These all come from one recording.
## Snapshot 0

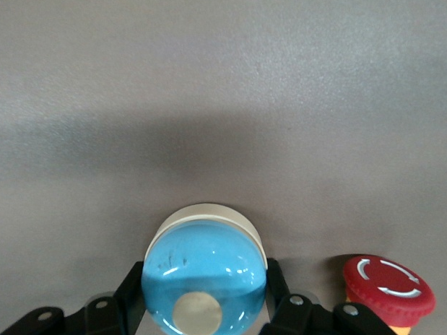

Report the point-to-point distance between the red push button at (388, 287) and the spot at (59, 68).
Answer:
7.3 in
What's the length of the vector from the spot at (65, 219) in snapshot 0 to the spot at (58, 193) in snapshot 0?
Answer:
0.6 in
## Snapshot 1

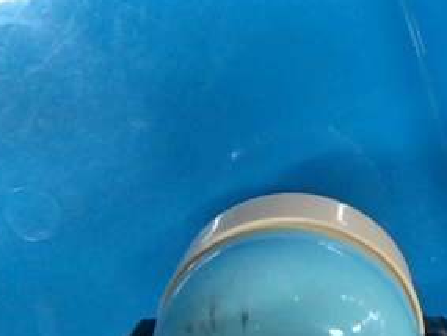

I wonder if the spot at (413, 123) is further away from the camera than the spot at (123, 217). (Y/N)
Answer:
N
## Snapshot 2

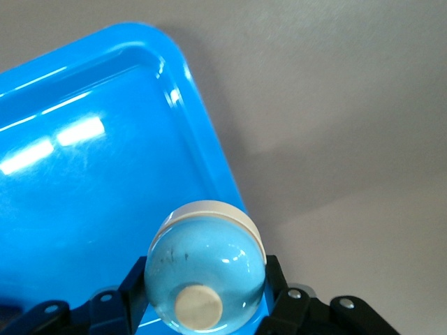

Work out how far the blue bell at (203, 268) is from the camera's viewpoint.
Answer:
4.5 in
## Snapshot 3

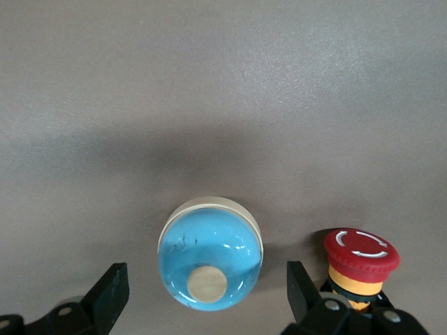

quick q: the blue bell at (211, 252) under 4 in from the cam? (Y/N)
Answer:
N
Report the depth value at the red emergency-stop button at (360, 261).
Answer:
5.5 in
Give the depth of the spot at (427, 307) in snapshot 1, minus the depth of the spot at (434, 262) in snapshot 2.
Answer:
-3.3 in
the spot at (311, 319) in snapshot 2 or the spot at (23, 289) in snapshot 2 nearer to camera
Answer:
the spot at (311, 319) in snapshot 2
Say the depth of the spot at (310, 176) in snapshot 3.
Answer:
6.5 in
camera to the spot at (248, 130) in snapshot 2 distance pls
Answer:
8.6 in
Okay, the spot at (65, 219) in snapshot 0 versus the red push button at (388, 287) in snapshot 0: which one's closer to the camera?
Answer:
the red push button at (388, 287) in snapshot 0
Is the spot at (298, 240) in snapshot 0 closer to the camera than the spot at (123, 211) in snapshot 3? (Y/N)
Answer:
Y
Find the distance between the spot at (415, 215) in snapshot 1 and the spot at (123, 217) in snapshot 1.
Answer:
3.2 in
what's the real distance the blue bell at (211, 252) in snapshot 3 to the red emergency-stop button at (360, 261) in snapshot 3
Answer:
3.1 in
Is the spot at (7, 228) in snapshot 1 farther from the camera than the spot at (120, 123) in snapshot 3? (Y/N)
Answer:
Y
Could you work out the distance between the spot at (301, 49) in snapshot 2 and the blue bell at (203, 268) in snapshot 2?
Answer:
6.8 in
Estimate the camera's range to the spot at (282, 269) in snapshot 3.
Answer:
7.0 in
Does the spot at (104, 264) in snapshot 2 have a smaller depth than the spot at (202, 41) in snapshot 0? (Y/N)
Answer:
N
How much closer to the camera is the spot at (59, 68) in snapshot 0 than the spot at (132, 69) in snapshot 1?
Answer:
1.1 in
